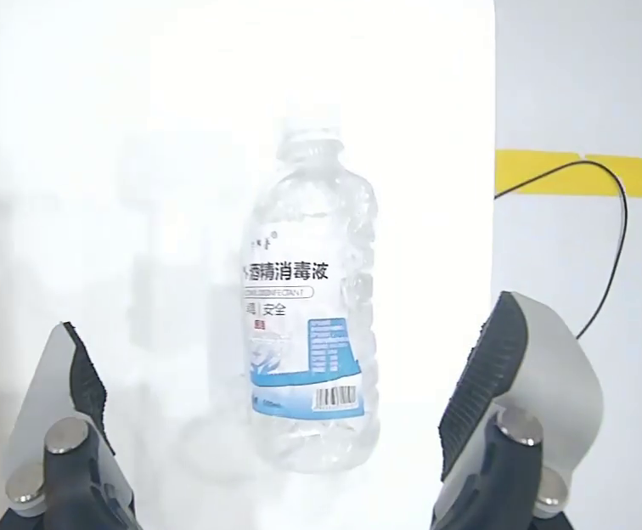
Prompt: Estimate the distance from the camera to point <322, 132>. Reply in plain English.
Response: The distance from the camera to point <322, 132> is 243 mm.

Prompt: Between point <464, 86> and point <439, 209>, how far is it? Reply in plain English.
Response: The distance of point <439, 209> from point <464, 86> is about 80 mm.

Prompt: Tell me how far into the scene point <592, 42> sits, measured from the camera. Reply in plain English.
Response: The z-distance from the camera to point <592, 42> is 976 mm.

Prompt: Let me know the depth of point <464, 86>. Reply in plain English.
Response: The image puts point <464, 86> at a depth of 264 mm.

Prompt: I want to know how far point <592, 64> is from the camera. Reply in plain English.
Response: Seen from the camera, point <592, 64> lies at a depth of 973 mm.

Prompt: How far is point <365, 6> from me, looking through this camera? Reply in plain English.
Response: The depth of point <365, 6> is 247 mm.

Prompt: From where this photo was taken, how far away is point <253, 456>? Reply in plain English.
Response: From the viewpoint of this photo, point <253, 456> is 240 mm away.

